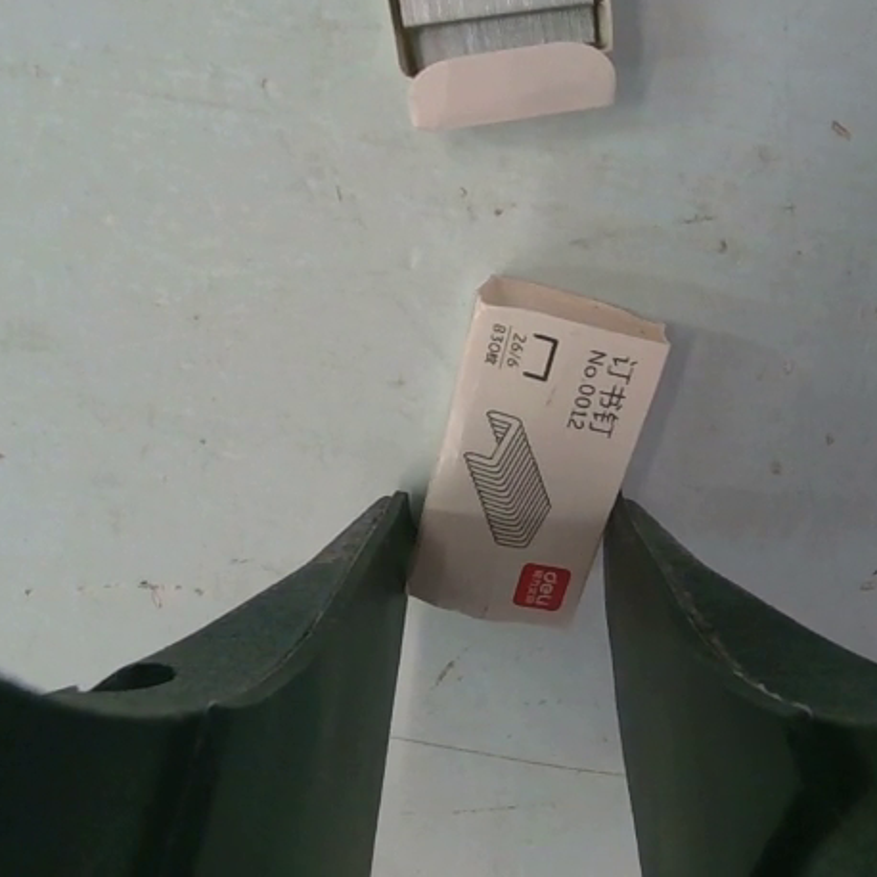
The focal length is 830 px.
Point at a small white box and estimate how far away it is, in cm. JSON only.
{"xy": [563, 355], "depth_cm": 12.4}
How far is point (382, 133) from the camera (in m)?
0.13
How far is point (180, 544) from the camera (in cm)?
15.5
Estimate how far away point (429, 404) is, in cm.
14.6
